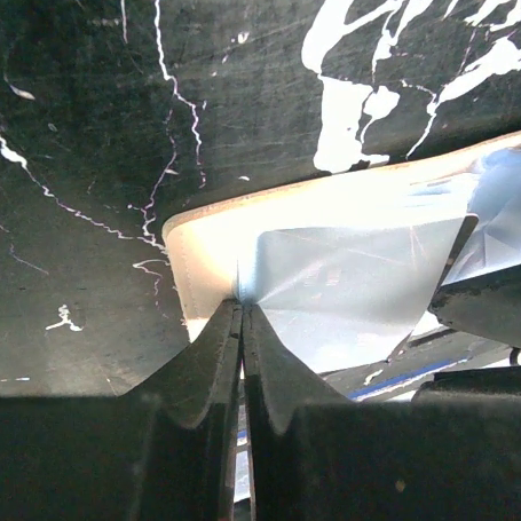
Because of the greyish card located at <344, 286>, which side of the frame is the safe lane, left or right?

left

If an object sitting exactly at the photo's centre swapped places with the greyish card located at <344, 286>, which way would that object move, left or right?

right

